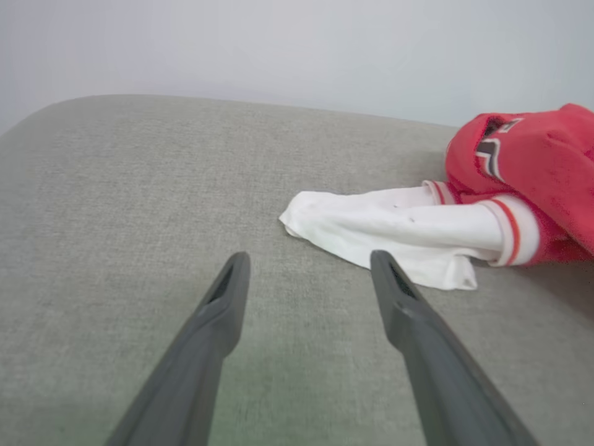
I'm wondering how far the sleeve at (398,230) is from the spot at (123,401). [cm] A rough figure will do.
16 centimetres
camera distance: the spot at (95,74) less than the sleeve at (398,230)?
No
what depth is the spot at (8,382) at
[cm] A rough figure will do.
14 centimetres
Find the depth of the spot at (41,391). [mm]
139 millimetres
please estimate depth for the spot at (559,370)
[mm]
154 millimetres
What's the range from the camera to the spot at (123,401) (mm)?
138 millimetres
